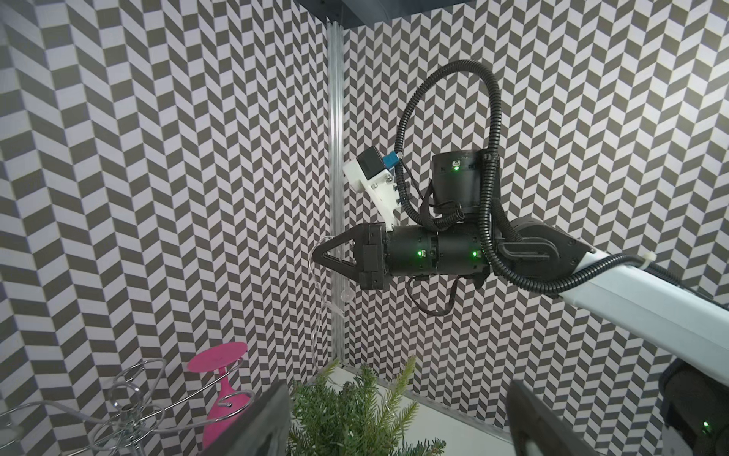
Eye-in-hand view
**Question:** Please report the distance between the lens and pixel (214, 89).
(1) 749mm
(2) 466mm
**Answer:** (2)

**Question:** Please report the distance between the lens and pixel (337, 115).
(1) 364mm
(2) 719mm
**Answer:** (2)

**Question:** Please report the distance between the lens and the tree near (348, 414).
(1) 398mm
(2) 263mm
(3) 174mm
(4) 115mm
**Answer:** (2)

**Question:** Please report the distance between the lens and pixel (660, 54).
(1) 301mm
(2) 958mm
(3) 651mm
(4) 443mm
**Answer:** (4)

**Question:** Please report the distance between the lens and pixel (236, 272).
(1) 561mm
(2) 208mm
(3) 923mm
(4) 341mm
**Answer:** (1)

**Question:** Please report the distance between the lens and pixel (538, 257).
(1) 1091mm
(2) 243mm
(3) 515mm
**Answer:** (2)

